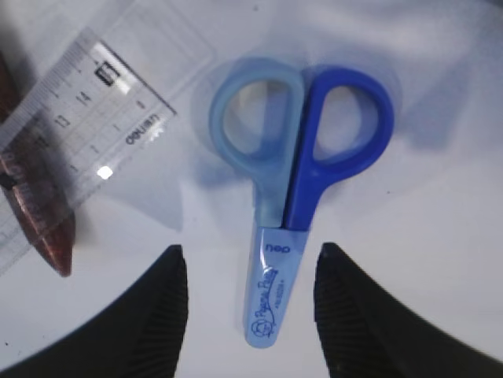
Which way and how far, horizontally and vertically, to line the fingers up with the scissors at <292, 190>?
right by 14 millimetres; up by 18 millimetres
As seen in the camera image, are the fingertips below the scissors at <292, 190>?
yes
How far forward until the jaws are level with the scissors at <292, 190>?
10 millimetres
